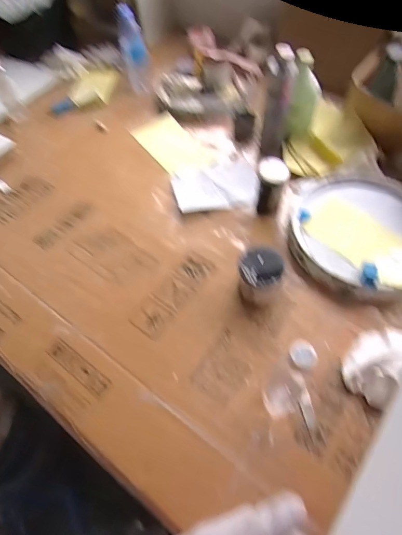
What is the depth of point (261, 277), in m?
0.60
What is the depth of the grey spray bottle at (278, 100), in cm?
81.5
